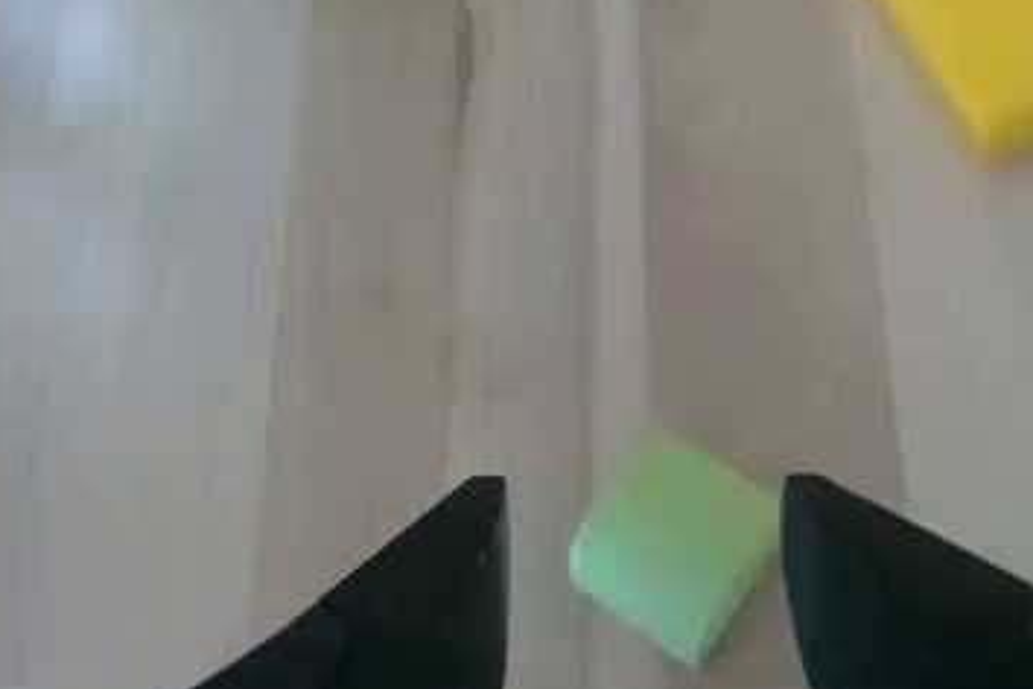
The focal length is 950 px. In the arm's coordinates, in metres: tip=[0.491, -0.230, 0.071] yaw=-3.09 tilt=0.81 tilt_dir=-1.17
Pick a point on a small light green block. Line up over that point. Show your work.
Small light green block: pixel (675, 550)
Spot straight below the gripper: (756, 617)
Offset right in the image ≈ -0.013 m
Offset up in the image ≈ 0.013 m
Image right, in the arm's axes = (cos(yaw), sin(yaw)) = (cos(-3.09), sin(-3.09)) = (-0.999, -0.052)
Image up, in the arm's axes = (-sin(yaw), cos(yaw)) = (0.052, -0.999)
Move = offset right * image right + offset up * image up = -0.013 * (-0.999, -0.052) + 0.013 * (0.052, -0.999) = (0.014, -0.012) m
New position = tip + move = (0.491, -0.230) + (0.014, -0.012) = (0.505, -0.242) m
Distance to move = sqrt(0.014^2 + (-0.012)^2) = 0.018 m
Lined up before moving (within 0.02 m)? 0.018 < 0.02, so yes
